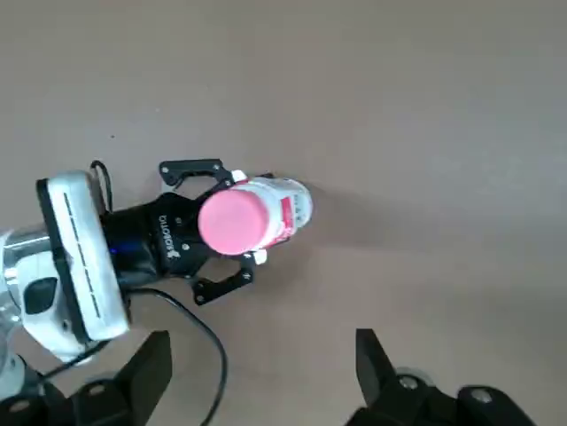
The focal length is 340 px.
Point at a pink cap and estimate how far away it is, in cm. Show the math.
Position in the image: (233, 216)
Opposite edges: (198, 222), (268, 222)
Size in the image = 268 − 198 = 70 px
Actual size ≈ 4.2 cm
Depth = focal length × actual size / size in the image = 340 × 4.2 / 70 = 20.4 cm
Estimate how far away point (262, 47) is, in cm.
39.8
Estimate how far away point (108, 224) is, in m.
0.30
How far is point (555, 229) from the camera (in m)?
0.36
